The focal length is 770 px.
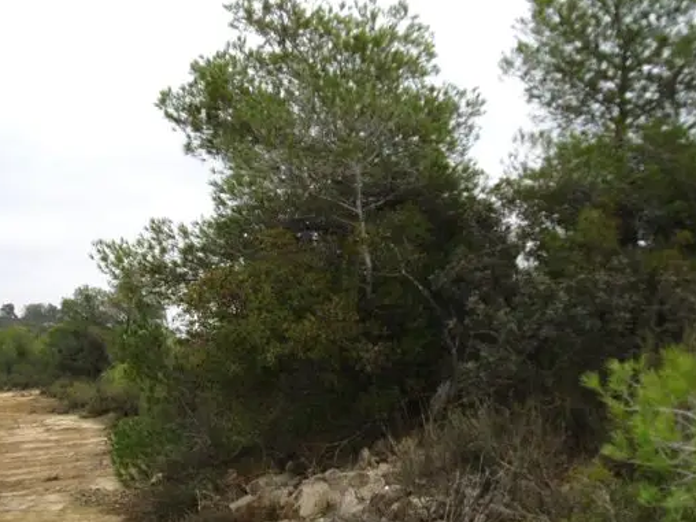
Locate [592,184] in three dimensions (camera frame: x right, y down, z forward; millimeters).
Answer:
(3039, -957, 9883)

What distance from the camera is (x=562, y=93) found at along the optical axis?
12474mm

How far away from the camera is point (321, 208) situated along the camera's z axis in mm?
11000

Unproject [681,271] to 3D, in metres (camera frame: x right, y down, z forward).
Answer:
(3.55, 0.12, 8.53)

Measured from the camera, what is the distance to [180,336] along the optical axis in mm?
10660

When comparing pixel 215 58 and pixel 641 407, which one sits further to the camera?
pixel 215 58

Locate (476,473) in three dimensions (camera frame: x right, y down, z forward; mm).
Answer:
(1135, 1895, 6962)

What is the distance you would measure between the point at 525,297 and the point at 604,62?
16.6 feet

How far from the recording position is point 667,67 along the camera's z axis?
39.0 feet

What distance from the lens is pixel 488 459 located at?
7.10m

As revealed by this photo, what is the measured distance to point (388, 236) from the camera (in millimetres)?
10375

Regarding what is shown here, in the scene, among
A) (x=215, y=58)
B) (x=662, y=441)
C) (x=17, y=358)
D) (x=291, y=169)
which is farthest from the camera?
(x=17, y=358)

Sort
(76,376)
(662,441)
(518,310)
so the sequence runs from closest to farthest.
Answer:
(662,441) → (518,310) → (76,376)

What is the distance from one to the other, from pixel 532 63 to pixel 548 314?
5631mm

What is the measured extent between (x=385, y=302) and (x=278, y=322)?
1447mm

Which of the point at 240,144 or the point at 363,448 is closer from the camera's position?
the point at 363,448

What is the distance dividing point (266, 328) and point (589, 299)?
377cm

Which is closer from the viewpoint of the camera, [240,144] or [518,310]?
[518,310]

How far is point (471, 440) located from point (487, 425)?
20 centimetres

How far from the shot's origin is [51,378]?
41969mm

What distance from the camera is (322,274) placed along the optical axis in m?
10.1

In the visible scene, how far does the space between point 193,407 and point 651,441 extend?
815 cm

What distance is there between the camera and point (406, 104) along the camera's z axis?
1104cm
